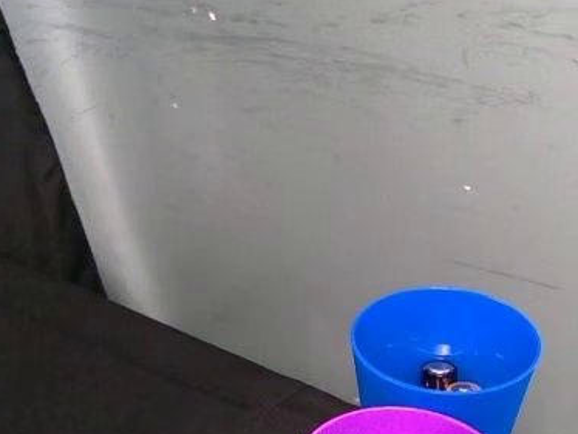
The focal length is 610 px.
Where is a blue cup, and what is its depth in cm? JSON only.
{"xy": [405, 329], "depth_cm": 23.2}
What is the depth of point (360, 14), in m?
0.598
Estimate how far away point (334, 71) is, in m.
0.646
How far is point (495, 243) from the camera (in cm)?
65.0
